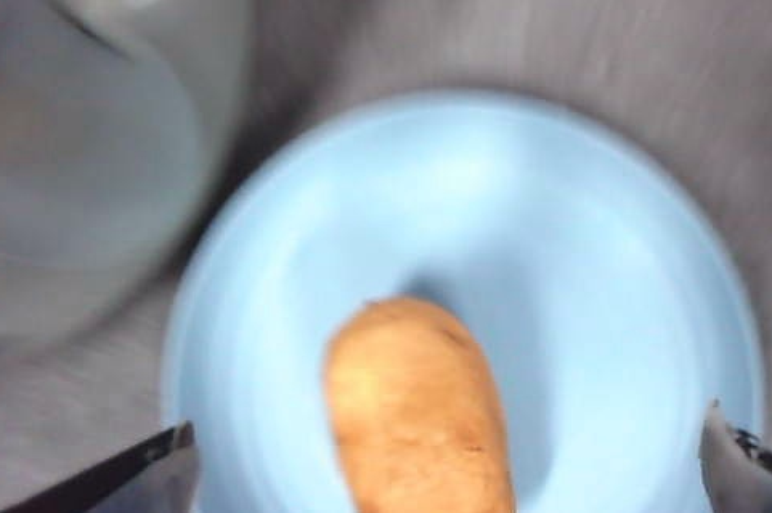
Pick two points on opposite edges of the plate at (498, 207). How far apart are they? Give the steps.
Actual size ≈ 20.2 cm
Edge pixels: (164, 388), (761, 388)
Size in the image = 761 - 164 = 597 px
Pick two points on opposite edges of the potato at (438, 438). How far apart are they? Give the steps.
Actual size ≈ 5.0 cm
Edge pixels: (340, 461), (503, 424)
Size in the image = sqrt((503 - 340)^2 + (461 - 424)^2) = 167 px
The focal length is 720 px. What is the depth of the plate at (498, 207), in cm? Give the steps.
Distance from the camera = focal length * actual size / size in the image = 720 * 20.2 / 597 = 24.4 cm
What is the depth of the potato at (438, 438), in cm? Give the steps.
Distance from the camera = focal length * actual size / size in the image = 720 * 5.0 / 167 = 21.6 cm
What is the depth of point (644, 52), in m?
0.269
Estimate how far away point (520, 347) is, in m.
0.263
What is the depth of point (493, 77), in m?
0.270
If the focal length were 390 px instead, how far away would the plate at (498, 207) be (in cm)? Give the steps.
Distance from the camera = focal length * actual size / size in the image = 390 * 20.2 / 597 = 13.2 cm
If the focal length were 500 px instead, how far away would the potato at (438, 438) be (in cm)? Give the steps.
Distance from the camera = focal length * actual size / size in the image = 500 * 5.0 / 167 = 15.0 cm
